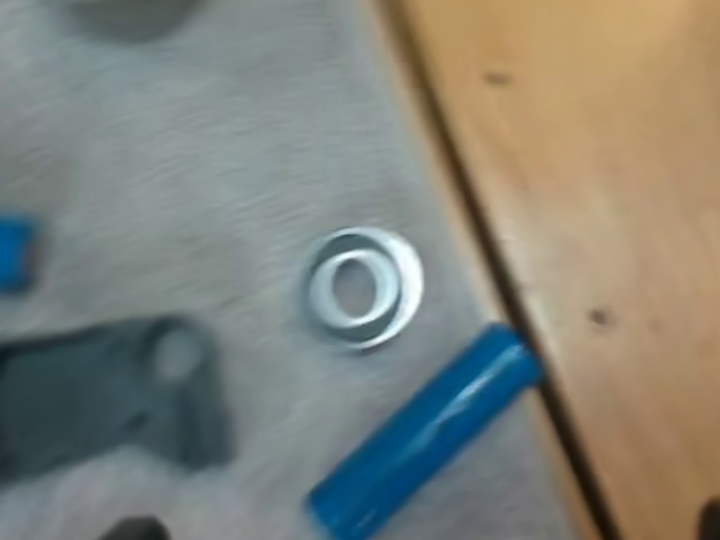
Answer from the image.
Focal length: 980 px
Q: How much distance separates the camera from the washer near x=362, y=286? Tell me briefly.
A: Somewhere near 24.5 centimetres.
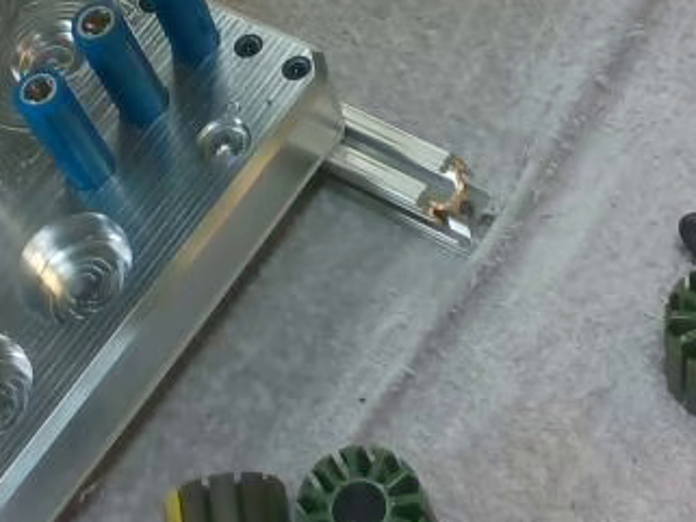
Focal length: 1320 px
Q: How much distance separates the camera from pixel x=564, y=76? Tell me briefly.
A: Somewhere near 48.5 centimetres.
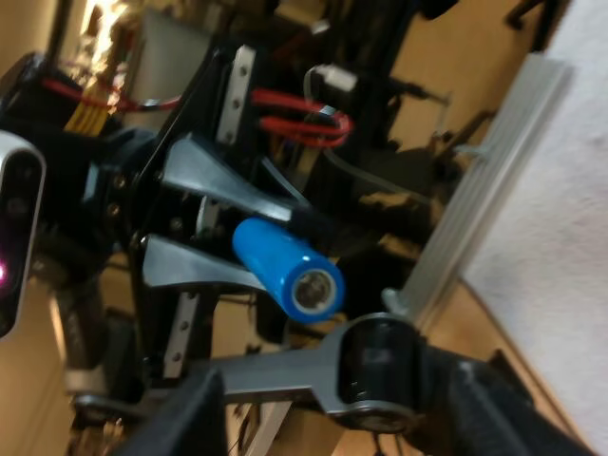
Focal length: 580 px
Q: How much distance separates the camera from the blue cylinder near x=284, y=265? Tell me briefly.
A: Somewhere near 17.3 centimetres.
